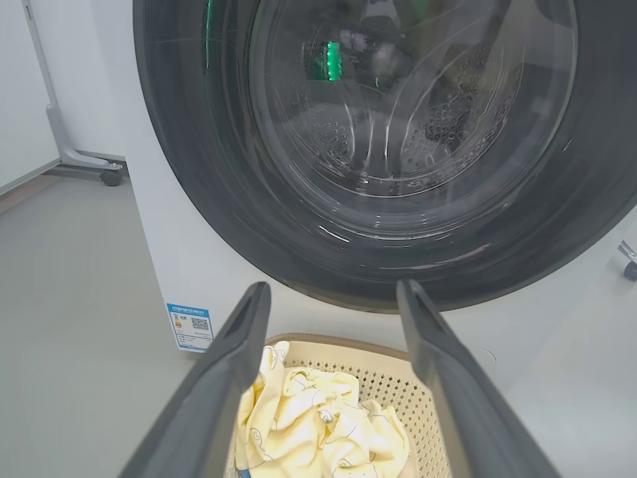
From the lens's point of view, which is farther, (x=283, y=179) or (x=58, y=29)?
(x=58, y=29)

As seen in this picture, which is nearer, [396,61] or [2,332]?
[396,61]

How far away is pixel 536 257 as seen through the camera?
0.286 metres

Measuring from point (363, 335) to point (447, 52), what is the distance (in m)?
0.335

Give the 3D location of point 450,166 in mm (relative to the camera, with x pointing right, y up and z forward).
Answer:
(129, 70, 313)

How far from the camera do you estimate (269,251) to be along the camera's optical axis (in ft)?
1.006

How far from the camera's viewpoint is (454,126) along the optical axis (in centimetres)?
30.0

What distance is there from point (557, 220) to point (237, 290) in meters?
0.337

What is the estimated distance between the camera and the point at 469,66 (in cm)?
27.0

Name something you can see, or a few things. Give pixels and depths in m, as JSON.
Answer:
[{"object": "steel perforated drum", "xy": [433, 127], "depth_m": 0.303}]

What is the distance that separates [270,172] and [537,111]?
0.233 metres

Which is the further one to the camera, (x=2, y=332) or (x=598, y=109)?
(x=2, y=332)

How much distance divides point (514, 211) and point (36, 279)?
2.647ft

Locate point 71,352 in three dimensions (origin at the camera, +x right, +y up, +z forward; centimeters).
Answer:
(-39.3, -18.0, 52.2)

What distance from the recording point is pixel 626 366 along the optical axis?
25.05 inches

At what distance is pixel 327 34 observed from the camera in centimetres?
26.3

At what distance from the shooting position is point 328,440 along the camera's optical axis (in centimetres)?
33.0

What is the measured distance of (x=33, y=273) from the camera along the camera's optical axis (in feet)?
2.113
